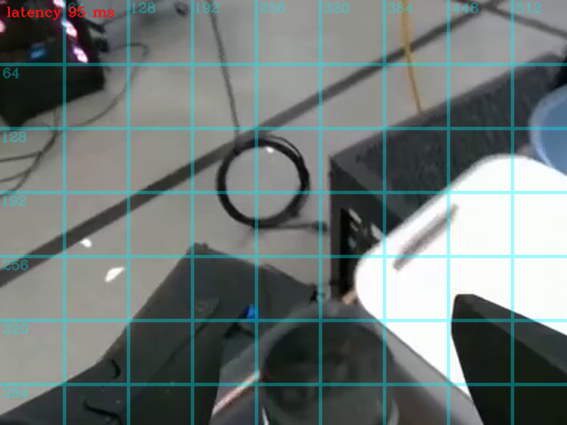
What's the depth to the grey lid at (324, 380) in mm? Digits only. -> 144
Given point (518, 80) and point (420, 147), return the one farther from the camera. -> point (518, 80)
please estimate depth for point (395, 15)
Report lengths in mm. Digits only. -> 2393
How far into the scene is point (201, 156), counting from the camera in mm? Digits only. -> 1738
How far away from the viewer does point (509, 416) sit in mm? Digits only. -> 82
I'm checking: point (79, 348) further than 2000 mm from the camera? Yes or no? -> no
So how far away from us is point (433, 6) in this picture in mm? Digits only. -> 2455
